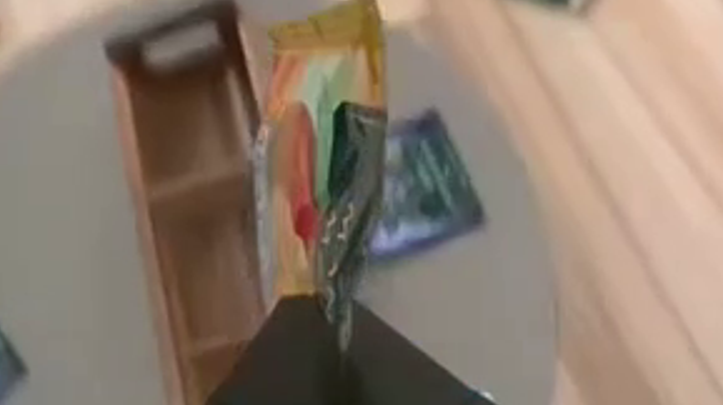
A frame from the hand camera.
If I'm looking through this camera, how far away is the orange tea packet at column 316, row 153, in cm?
13
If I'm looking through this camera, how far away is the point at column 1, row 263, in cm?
43
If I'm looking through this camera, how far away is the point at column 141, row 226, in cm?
37
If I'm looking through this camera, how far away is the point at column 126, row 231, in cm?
42
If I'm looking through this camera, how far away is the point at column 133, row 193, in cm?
37
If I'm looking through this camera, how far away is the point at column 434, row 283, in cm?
38
